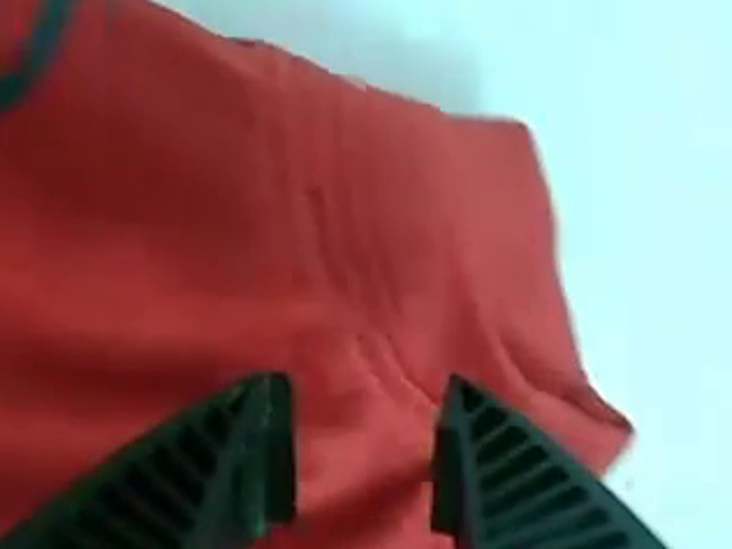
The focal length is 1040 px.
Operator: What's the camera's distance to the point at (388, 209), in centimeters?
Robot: 16 cm, roughly.
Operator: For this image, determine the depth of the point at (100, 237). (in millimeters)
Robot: I'd estimate 150 mm.
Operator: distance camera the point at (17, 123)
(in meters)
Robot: The camera is 0.15 m from the point at (17, 123).
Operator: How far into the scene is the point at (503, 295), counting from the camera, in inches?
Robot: I'd estimate 6 in.
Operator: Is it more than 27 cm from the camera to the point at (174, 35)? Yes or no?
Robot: No
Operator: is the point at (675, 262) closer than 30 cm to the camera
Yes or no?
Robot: Yes
